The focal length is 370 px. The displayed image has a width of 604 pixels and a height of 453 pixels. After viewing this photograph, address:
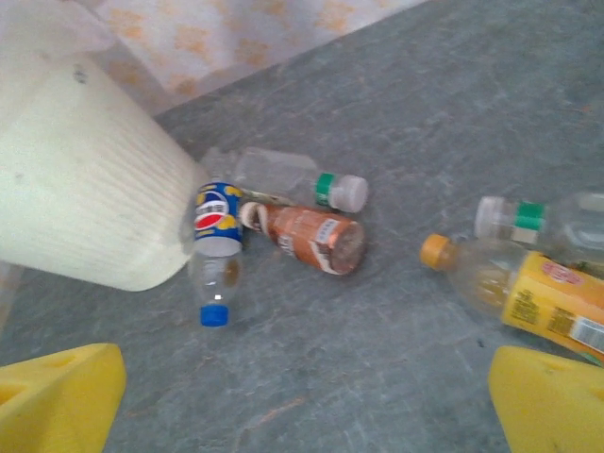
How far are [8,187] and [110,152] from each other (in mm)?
92

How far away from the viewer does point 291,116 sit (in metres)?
0.54

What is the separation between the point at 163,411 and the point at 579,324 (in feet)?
1.38

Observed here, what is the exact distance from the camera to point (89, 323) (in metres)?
0.54

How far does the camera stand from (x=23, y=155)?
30.2 centimetres

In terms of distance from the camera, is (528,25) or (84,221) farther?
(528,25)

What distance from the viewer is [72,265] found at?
0.41m

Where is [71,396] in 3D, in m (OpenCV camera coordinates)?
(-0.047, 0.035, 0.073)

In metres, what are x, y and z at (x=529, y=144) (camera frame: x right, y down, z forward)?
(0.229, -0.080, 0.374)

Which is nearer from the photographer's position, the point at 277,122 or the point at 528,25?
the point at 528,25

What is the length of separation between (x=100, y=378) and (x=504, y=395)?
95 millimetres

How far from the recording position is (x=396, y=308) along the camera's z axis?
1.190 feet

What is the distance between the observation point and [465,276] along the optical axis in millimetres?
309

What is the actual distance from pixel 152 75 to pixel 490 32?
0.52m

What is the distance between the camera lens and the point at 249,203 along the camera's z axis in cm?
46.5

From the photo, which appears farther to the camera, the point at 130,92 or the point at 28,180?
the point at 130,92

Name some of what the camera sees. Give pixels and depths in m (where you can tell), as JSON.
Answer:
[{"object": "green band", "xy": [324, 189]}, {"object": "orange-capped yellow-label bottle", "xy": [524, 288], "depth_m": 0.269}, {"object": "blue-capped Pepsi bottle", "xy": [214, 247], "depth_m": 0.431}, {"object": "brown-labelled bottle", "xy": [310, 235], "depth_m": 0.368}, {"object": "bin", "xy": [85, 189], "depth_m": 0.356}]

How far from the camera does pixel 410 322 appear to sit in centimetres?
35.2
